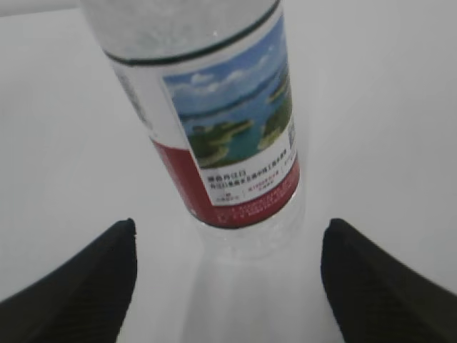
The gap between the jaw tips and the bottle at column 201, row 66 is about 2.2 in.
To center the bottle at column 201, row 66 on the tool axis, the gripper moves 0.3 in to the left and 2.2 in up.
